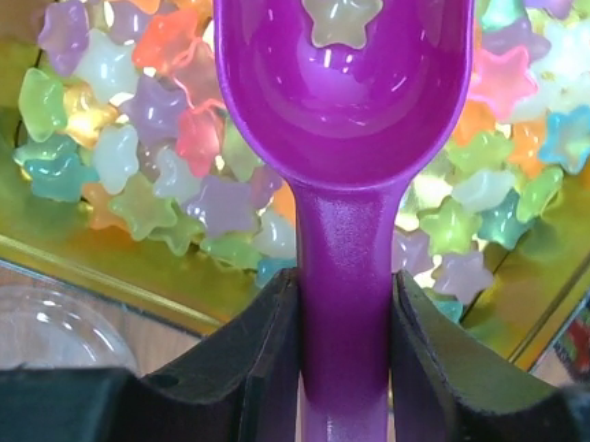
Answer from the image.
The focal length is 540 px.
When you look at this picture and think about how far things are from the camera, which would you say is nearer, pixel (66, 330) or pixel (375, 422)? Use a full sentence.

For pixel (66, 330) versus pixel (375, 422), closer to the camera is pixel (375, 422).

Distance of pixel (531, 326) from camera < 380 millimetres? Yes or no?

yes

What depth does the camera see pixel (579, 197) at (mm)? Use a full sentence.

By my estimate, pixel (579, 197) is 164 millimetres from the camera.

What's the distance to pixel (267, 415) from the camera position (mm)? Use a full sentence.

From where the picture was taken, pixel (267, 415) is about 81 millimetres away.

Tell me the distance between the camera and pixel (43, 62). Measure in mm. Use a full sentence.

The depth of pixel (43, 62) is 169 millimetres.

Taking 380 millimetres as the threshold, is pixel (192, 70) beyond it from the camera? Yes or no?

no

